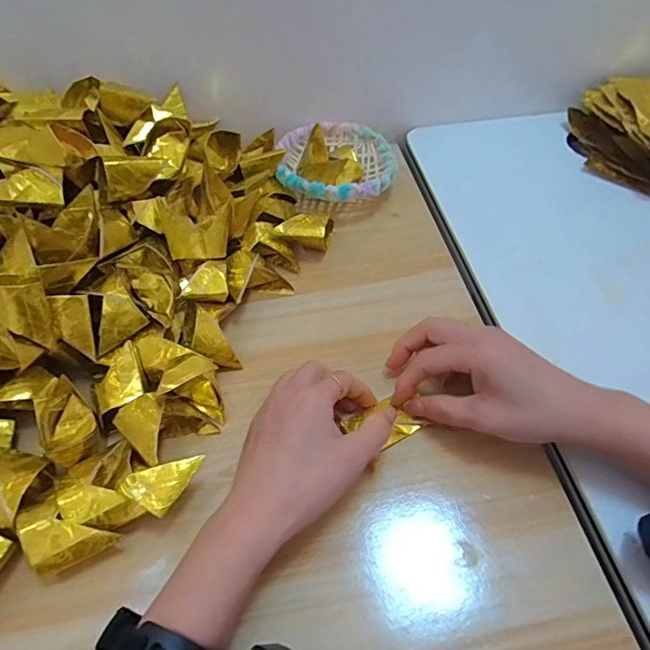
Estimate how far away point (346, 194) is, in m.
0.474
